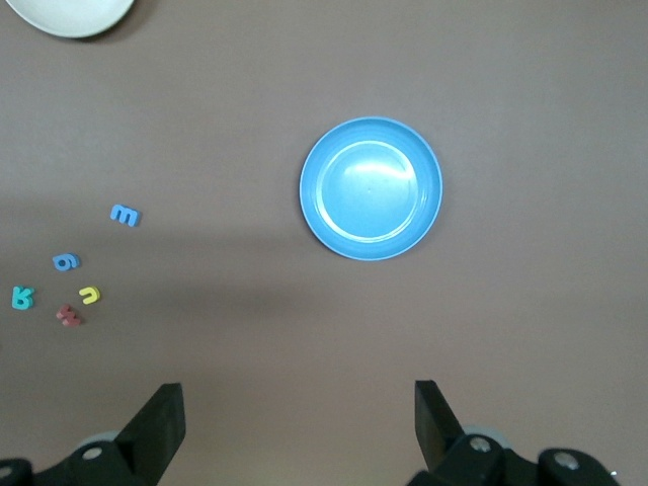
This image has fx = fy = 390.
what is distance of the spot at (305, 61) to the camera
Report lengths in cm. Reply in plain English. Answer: The camera is separated from the spot at (305, 61) by 53.8 centimetres.
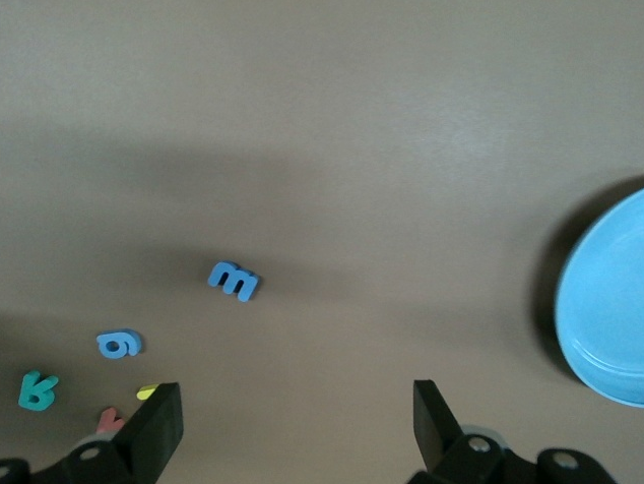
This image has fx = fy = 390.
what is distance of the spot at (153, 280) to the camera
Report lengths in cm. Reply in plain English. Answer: The camera is separated from the spot at (153, 280) by 32.8 centimetres.
